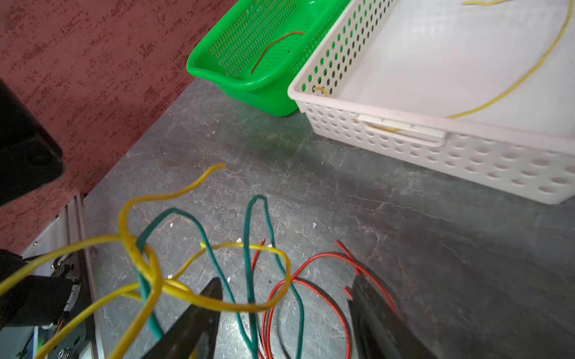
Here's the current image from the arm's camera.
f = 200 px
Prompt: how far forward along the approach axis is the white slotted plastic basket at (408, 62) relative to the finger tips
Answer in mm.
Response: I'd say 261 mm.

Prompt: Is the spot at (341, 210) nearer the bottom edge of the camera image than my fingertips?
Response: No.

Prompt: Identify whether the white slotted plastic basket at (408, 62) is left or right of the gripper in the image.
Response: Hmm, right.

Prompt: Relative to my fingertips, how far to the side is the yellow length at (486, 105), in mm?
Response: Something like 214 mm right.

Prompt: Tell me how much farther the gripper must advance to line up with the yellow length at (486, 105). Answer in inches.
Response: That'd be 6.4 in.

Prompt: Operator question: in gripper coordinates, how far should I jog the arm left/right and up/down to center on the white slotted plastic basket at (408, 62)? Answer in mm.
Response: It's 174 mm right and 94 mm up.

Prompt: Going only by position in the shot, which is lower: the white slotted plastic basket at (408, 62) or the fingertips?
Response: In the shot, the fingertips appear lower than the white slotted plastic basket at (408, 62).

